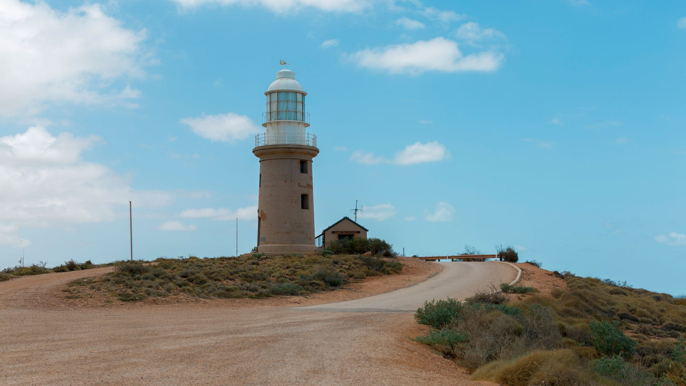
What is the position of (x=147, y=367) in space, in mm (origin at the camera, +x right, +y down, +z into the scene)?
(-2740, 2441, 8227)

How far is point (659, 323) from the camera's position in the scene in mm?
22109

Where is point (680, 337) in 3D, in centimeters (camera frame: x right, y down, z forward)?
(1075, 462, 1872)

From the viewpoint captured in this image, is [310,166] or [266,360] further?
[310,166]

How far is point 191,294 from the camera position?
20453 mm

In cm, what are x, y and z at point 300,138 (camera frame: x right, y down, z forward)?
(-253, -324, 3516)

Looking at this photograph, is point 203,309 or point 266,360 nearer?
point 266,360

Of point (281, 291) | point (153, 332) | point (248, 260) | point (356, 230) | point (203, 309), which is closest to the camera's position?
point (153, 332)

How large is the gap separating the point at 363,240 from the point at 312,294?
51.3ft

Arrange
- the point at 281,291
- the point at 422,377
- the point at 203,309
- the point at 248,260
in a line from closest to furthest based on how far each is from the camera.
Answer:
the point at 422,377, the point at 203,309, the point at 281,291, the point at 248,260

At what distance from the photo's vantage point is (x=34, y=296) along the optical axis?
17.8m

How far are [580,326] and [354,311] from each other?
6.38 meters

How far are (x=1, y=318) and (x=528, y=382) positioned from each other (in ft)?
38.8

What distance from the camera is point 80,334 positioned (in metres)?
11.5

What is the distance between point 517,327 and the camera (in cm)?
1305

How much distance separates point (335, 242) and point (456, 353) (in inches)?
1112

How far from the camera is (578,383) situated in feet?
28.0

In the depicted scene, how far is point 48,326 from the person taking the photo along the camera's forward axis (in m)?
12.5

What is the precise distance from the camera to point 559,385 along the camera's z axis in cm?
860

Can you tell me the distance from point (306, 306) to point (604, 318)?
34.1ft

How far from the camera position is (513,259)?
42.0 m

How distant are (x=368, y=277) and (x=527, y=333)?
16324 mm

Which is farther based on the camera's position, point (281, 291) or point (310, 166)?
point (310, 166)
